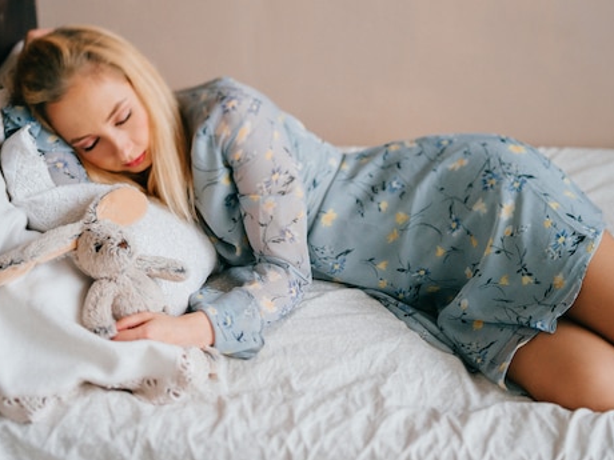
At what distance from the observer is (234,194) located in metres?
1.33

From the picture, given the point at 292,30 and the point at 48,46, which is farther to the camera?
the point at 292,30

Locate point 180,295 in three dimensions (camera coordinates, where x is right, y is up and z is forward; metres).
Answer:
(-0.20, -0.10, 1.24)

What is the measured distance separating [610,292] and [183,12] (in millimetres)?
1274

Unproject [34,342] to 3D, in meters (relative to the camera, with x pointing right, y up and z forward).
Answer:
(-0.37, -0.15, 1.05)

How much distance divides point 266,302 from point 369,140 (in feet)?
3.14

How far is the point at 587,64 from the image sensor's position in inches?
76.9

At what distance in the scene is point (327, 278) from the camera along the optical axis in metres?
1.44

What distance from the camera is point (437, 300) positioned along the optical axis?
1.41 meters

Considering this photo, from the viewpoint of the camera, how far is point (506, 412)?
1.11 m

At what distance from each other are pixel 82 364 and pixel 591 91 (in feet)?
4.88

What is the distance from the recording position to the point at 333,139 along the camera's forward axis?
83.3 inches

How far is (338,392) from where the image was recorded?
1.14 m

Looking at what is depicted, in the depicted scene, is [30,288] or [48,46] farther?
[48,46]

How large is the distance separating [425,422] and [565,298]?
31 centimetres

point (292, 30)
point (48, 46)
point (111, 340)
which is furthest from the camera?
point (292, 30)

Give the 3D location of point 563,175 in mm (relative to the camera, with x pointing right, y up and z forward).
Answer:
(452, 96, 1374)

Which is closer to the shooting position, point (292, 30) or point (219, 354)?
point (219, 354)

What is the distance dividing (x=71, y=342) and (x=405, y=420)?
0.47m

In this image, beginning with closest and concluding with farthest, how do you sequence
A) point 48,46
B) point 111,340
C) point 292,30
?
point 111,340 < point 48,46 < point 292,30

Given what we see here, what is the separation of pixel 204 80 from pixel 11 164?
876 mm

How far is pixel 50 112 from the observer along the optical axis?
1.29 metres

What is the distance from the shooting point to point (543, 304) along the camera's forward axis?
1.23m
